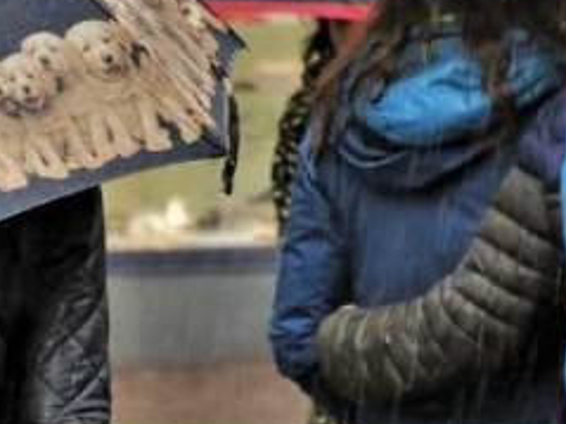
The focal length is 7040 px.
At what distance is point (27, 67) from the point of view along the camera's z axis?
10.6 m

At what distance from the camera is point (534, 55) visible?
12.6m

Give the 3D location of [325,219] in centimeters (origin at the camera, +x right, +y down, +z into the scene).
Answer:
(8, 1, 1320)

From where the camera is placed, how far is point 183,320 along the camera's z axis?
1475 inches

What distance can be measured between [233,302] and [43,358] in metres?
26.7

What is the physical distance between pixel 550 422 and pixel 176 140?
1.88 meters

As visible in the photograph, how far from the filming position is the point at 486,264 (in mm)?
12416

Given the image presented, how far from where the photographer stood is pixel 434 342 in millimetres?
12555

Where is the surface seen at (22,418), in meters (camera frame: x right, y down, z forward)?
(-0.39, 0.31, 10.63)

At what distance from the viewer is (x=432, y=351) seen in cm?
1257

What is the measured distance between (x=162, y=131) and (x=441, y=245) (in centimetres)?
201

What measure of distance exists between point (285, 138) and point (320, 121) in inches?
150

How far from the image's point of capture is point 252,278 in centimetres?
3697

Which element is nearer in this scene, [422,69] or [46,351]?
[46,351]

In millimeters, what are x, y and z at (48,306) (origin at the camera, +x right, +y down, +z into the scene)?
(-358, 145, 10768)

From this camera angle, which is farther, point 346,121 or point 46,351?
point 346,121

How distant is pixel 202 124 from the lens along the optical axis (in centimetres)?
1103

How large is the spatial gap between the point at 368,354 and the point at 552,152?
0.71 m

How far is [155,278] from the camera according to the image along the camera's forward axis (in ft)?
122

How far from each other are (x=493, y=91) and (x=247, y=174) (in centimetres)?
2456
